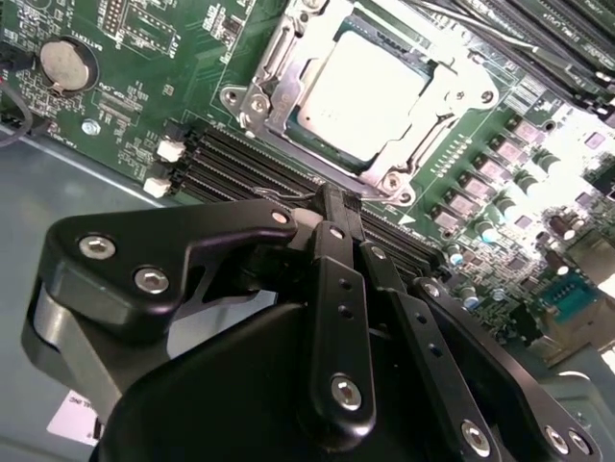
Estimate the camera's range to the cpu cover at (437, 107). ~159 millimeters.
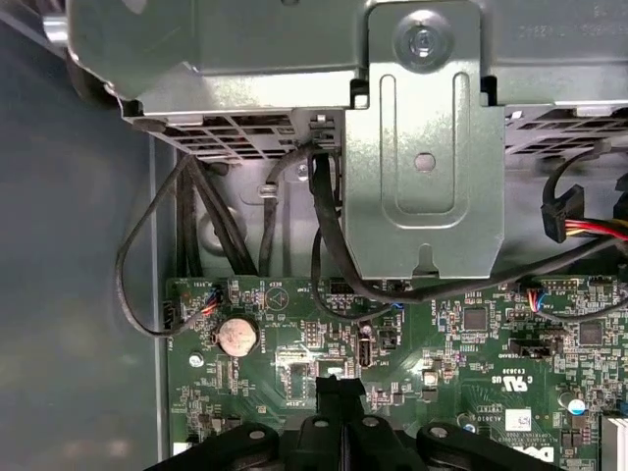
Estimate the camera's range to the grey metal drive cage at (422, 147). ~117 millimeters.
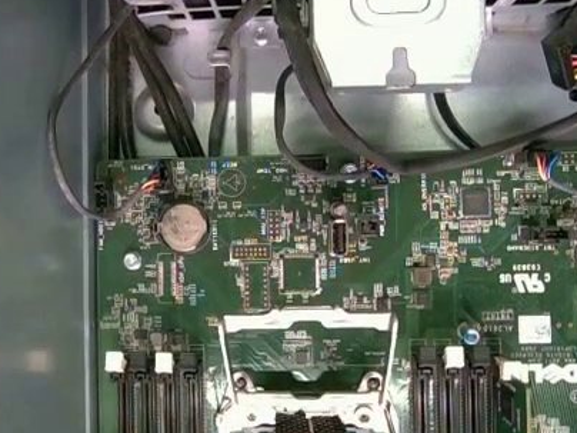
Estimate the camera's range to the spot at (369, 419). ~234 millimeters.
